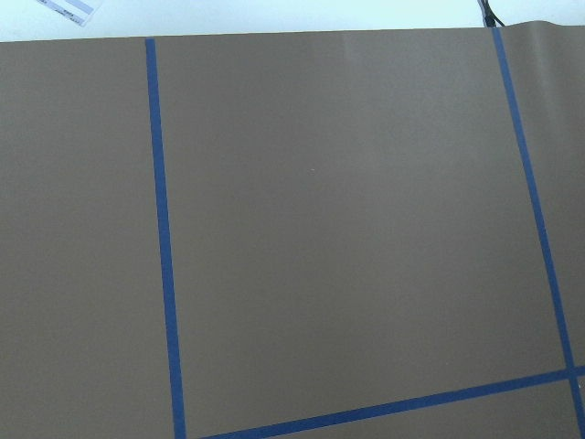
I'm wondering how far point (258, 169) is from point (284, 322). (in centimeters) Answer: 15.6 cm
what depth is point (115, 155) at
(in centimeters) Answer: 41.9 cm
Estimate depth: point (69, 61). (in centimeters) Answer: 42.8 cm
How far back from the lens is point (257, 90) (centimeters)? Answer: 45.3 cm
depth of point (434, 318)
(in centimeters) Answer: 43.7 cm
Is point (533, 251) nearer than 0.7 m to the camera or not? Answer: Yes
